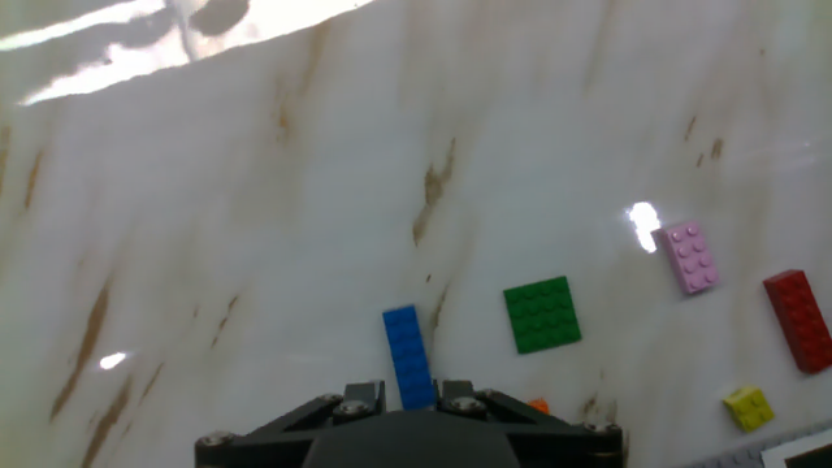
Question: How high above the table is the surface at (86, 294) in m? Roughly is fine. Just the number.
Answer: 0.00

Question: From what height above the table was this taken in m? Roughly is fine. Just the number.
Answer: 0.29

